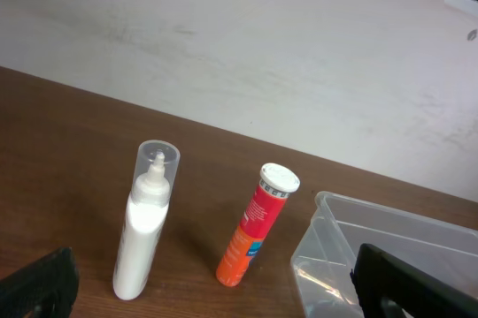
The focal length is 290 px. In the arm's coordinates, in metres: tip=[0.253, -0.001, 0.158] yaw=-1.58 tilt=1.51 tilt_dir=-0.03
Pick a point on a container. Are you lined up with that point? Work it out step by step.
Container: pixel (451, 251)
Going straight down, the gripper lands: below the picture
Gap right in the picture ≈ 0.343 m
Gap up in the picture ≈ 0.189 m
Picture right, in the arm's axes = (cos(yaw), sin(yaw)) = (cos(-1.58), sin(-1.58)) = (-0.009, -1.000)
Picture up, in the arm's axes = (-sin(yaw), cos(yaw)) = (1.000, -0.009)
Move = gap right × picture right + gap up × picture up = 0.343 × (-0.009, -1.000) + 0.189 × (1.000, -0.009) = (0.186, -0.345) m
Goal = tip + move = (0.253, -0.001) + (0.186, -0.345) = (0.439, -0.346) m
Length of the move = √(0.186² + (-0.345)²) = 0.392 m
Lined up (within 0.02 m)? 0.392 ≥ 0.02, so no
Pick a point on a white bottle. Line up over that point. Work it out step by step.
White bottle: pixel (159, 155)
Going straight down, the gripper lands: below the picture
Gap right in the picture ≈ -0.032 m
Gap up in the picture ≈ 0.111 m
Picture right, in the arm's axes = (cos(yaw), sin(yaw)) = (cos(-1.58), sin(-1.58)) = (-0.009, -1.000)
Picture up, in the arm's axes = (-sin(yaw), cos(yaw)) = (1.000, -0.009)
Move = gap right × picture right + gap up × picture up = -0.032 × (-0.009, -1.000) + 0.111 × (1.000, -0.009) = (0.111, 0.031) m
Goal = tip + move = (0.253, -0.001) + (0.111, 0.031) = (0.364, 0.030) m
Length of the move = √(0.111² + 0.031²) = 0.115 m
Lined up already (within 0.02 m)? 0.115 ≥ 0.02, so no
